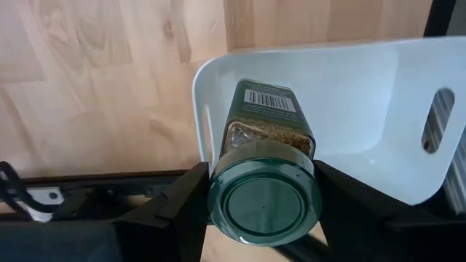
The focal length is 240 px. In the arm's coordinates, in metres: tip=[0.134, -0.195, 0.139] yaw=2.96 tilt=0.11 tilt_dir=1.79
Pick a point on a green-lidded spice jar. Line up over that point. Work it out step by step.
Green-lidded spice jar: pixel (263, 192)
Spot straight below the gripper: (256, 174)
Gap right in the image ≈ -0.001 m
Gap up in the image ≈ 0.009 m (measured parallel to the ground, though from here the point appears below the landing spot)
Image right, in the arm's axes = (cos(yaw), sin(yaw)) = (cos(2.96), sin(2.96)) = (-0.984, 0.181)
Image up, in the arm's axes = (-sin(yaw), cos(yaw)) = (-0.181, -0.984)
Move = gap right × image right + gap up × image up = -0.001 × (-0.984, 0.181) + 0.009 × (-0.181, -0.984) = (-0.001, -0.009) m
Goal = tip + move = (0.134, -0.195) + (-0.001, -0.009) = (0.133, -0.204) m
Length of the move = √((-0.001)² + (-0.009)²) = 0.009 m
Already lined up (within 0.02 m)? 0.009 < 0.02, so yes
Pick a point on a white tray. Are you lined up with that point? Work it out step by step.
White tray: pixel (364, 81)
Spot straight below the gripper: (256, 174)
Gap right in the image ≈ 0.125 m
Gap up in the image ≈ 0.010 m
Image right, in the arm's axes = (cos(yaw), sin(yaw)) = (cos(2.96), sin(2.96)) = (-0.984, 0.181)
Image up, in the arm's axes = (-sin(yaw), cos(yaw)) = (-0.181, -0.984)
Move = gap right × image right + gap up × image up = 0.125 × (-0.984, 0.181) + 0.010 × (-0.181, -0.984) = (-0.125, 0.013) m
Goal = tip + move = (0.134, -0.195) + (-0.125, 0.013) = (0.009, -0.182) m
Length of the move = √((-0.125)² + 0.013²) = 0.126 m
Lined up (within 0.02 m)? 0.126 ≥ 0.02, so no
